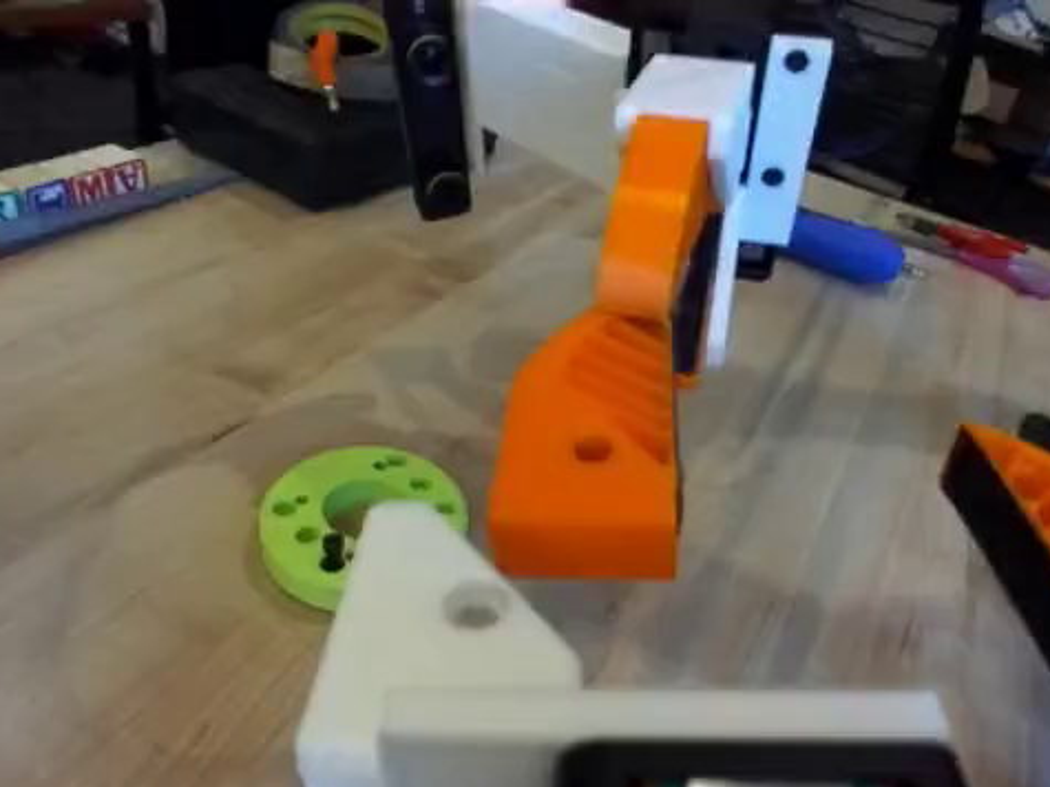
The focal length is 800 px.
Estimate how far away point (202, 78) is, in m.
0.64
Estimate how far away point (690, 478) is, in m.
0.44
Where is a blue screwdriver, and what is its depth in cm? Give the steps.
Position in the image: (847, 244)
Endpoints: (836, 275), (855, 224)
Span in pixels = sqrt((855 - 836)^2 + (275 - 224)^2) = 54 px
Real span: about 4.6 cm
Distance = focal length * real span / span in pixels = 800 * 4.6 / 54 = 68.1 cm
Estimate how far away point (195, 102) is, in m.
0.63
